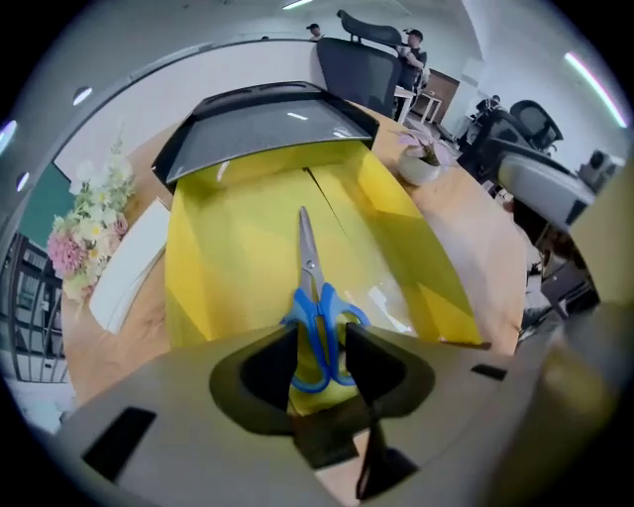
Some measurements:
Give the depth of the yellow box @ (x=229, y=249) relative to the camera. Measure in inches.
4.9
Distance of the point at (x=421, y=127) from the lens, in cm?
13.2
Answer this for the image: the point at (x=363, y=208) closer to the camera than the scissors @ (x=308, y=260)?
No.
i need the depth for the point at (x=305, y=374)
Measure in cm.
9.4
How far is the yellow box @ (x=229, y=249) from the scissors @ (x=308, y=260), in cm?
7.4
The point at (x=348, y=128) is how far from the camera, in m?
0.125
